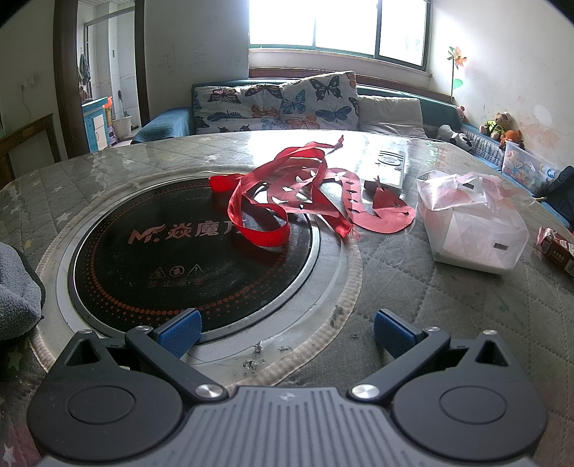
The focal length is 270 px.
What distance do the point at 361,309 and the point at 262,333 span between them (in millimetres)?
61

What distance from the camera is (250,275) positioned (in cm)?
18.1

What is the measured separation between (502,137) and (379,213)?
212.5 centimetres

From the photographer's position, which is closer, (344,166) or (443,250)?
(443,250)

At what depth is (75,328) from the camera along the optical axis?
13.2cm

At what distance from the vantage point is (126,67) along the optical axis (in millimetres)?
2726

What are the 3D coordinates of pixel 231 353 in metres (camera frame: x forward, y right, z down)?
(0.133, -0.030, 0.055)

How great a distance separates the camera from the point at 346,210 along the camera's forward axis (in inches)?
9.44

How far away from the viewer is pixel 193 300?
0.528 ft

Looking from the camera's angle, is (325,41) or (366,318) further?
(325,41)

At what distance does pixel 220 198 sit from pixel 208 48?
5.904 ft

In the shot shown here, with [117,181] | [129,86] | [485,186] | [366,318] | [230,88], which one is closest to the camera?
[366,318]

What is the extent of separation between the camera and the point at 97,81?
247.8cm

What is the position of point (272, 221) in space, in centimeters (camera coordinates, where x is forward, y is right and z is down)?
(23.4, -1.4, -2.6)

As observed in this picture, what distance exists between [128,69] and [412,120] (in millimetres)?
3885

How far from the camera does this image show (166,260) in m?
0.19

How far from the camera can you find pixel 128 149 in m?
0.41

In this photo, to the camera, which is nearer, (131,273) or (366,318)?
(366,318)

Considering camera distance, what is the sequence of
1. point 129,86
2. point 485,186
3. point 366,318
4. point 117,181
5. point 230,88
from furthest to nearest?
point 129,86, point 230,88, point 117,181, point 485,186, point 366,318

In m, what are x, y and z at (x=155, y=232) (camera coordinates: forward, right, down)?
(0.216, -0.118, -0.016)

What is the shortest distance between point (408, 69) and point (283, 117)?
1.81 m

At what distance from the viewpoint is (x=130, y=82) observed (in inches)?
113.19

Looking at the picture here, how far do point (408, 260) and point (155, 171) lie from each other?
0.32 m
